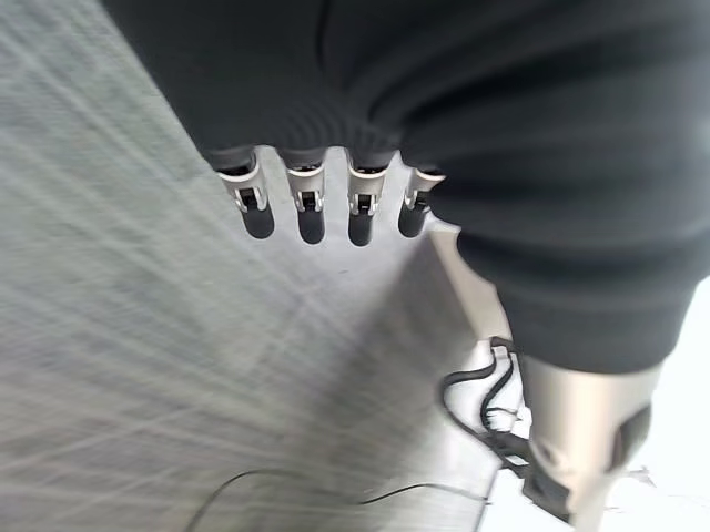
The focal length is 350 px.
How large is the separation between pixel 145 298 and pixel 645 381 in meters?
0.747

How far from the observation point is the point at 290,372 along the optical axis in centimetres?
100.5

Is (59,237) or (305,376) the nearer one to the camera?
(59,237)

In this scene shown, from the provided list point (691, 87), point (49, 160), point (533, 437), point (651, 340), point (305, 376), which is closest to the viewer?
point (691, 87)

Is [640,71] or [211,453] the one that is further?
[211,453]

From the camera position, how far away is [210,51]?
0.193 ft

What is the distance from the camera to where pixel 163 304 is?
683mm

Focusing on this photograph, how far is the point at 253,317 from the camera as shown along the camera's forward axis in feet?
2.798

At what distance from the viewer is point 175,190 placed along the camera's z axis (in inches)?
25.42

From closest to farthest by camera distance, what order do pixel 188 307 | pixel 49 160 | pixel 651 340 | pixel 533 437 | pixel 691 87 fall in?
pixel 691 87
pixel 651 340
pixel 533 437
pixel 49 160
pixel 188 307

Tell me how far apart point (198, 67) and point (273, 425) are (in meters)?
1.069

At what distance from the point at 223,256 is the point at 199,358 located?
23.4cm

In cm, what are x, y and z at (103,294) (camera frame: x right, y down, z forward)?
(-44.8, 1.4, 60.1)

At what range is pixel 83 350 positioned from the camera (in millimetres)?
598

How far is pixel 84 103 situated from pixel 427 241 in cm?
115.3

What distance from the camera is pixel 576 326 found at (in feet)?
0.215

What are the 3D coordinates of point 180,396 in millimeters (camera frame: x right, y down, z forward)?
(-400, 241, 762)

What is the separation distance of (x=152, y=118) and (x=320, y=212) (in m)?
0.592

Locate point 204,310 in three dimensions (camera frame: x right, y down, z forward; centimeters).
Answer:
(-34.2, 5.3, 75.2)

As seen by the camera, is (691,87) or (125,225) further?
(125,225)

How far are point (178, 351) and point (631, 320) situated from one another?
810 millimetres

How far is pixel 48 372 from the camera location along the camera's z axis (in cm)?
56.6

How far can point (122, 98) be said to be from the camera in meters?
0.550
